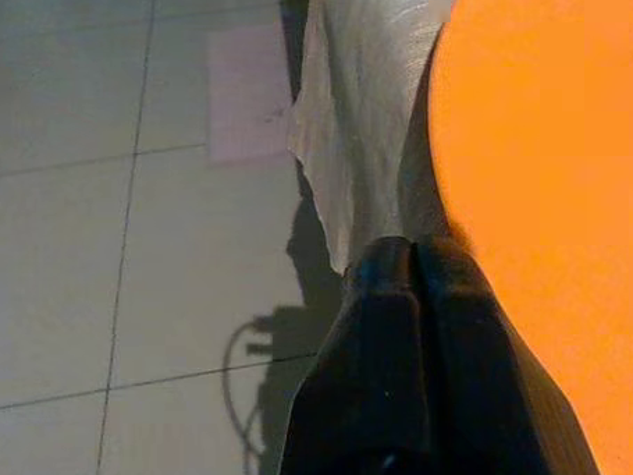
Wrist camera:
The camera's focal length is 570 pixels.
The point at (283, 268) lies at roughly 95 cm from the camera.
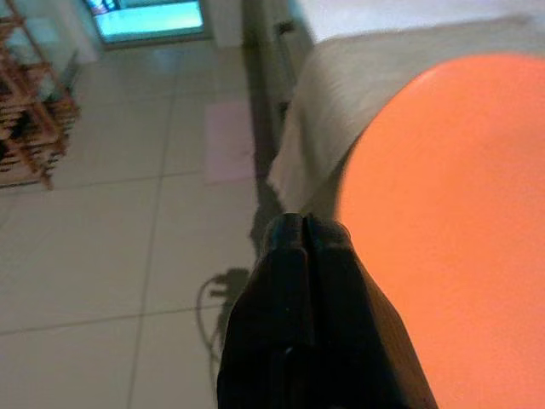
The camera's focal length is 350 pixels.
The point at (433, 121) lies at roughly 17 cm from the camera.
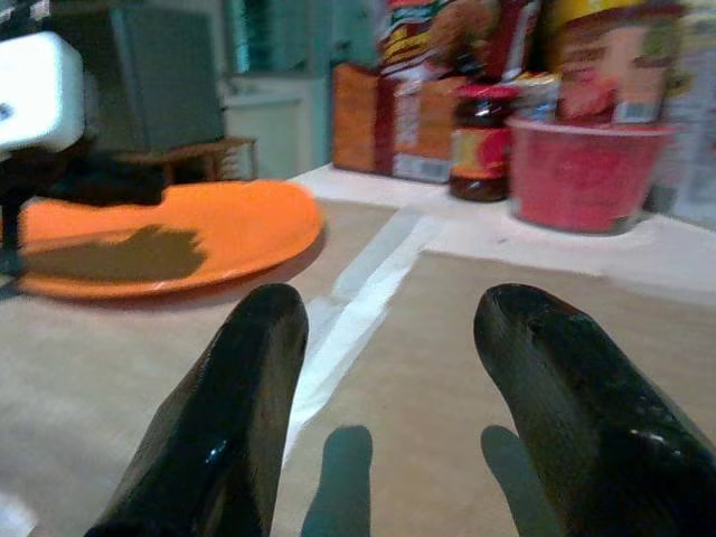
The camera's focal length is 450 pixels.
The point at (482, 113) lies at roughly 42 cm from the camera.
